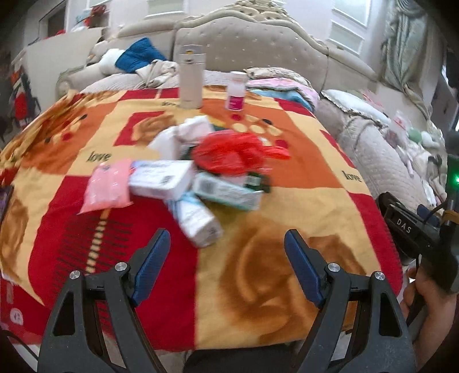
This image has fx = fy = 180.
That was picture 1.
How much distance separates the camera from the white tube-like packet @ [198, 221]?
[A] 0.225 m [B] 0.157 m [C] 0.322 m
[B]
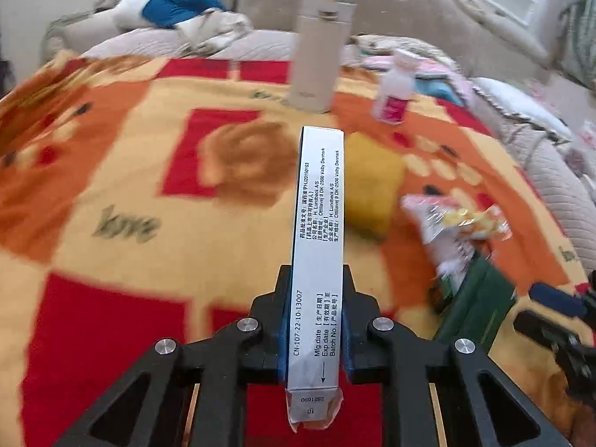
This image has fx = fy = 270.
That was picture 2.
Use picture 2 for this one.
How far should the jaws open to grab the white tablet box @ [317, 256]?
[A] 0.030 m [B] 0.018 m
[B]
